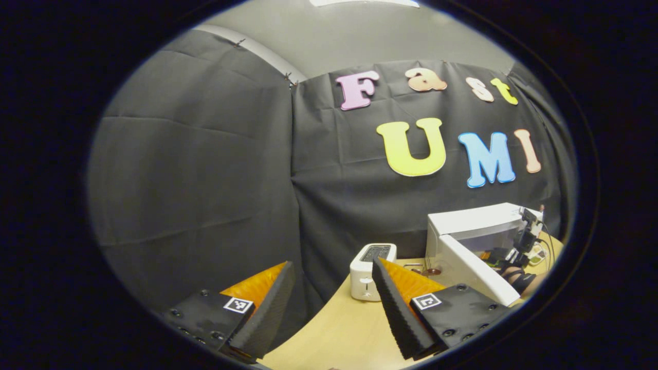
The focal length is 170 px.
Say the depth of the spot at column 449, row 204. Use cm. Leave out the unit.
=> 62.5
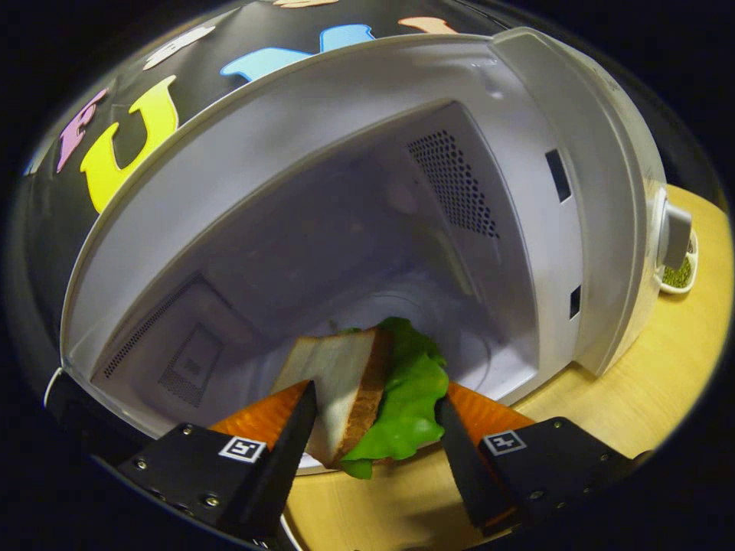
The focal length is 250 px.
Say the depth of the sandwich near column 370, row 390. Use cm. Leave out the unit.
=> 10.5
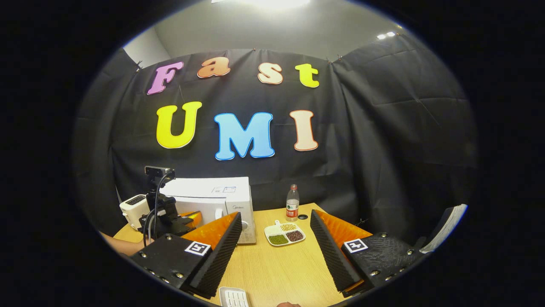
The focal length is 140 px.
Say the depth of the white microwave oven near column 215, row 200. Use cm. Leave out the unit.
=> 37.7
